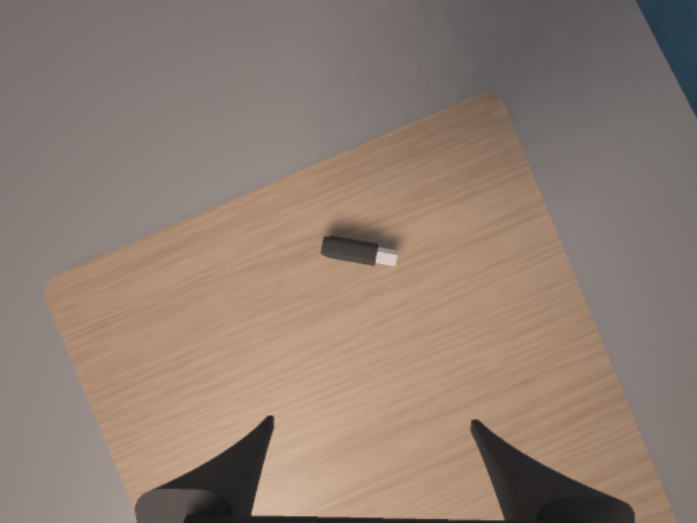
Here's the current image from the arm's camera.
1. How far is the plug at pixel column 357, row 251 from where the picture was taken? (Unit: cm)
24.8cm
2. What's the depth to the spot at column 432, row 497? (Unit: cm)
26.3cm
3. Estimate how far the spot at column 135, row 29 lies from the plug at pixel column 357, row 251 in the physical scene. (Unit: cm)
24.1cm
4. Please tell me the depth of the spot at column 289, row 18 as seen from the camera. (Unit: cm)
26.1cm
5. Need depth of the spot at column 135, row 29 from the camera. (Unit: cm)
26.4cm
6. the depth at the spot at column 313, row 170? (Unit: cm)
26.1cm
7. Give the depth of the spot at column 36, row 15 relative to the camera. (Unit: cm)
26.6cm
